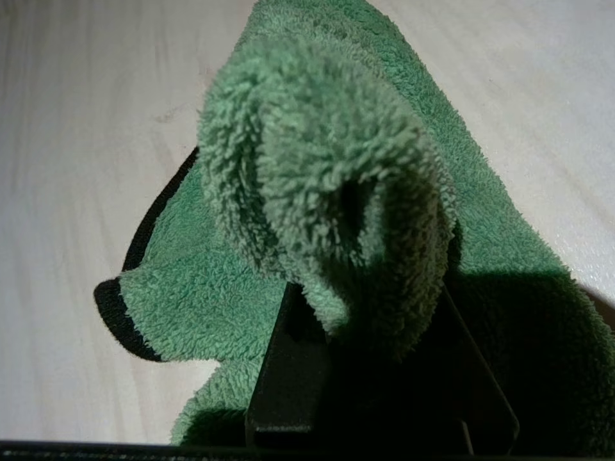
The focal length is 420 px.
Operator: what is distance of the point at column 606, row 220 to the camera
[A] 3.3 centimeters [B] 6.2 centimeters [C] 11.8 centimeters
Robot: C
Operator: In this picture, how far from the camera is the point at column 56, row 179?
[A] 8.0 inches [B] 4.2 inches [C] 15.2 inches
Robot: A
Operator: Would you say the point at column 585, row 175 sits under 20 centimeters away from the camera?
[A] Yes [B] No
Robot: A
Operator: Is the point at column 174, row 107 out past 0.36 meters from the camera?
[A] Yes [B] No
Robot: B
